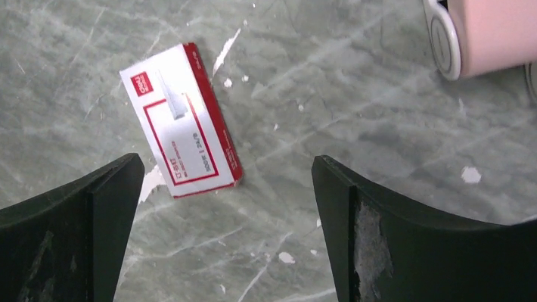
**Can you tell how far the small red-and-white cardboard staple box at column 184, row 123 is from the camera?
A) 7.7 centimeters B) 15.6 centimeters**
B

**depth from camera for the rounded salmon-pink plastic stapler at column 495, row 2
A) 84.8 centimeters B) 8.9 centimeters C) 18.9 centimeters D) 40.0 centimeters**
B

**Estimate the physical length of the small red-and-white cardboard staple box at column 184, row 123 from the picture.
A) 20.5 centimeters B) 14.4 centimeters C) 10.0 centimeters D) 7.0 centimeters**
D

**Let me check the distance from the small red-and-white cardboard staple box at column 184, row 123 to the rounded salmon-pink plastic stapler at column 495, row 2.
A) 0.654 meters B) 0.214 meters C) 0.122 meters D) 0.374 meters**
C

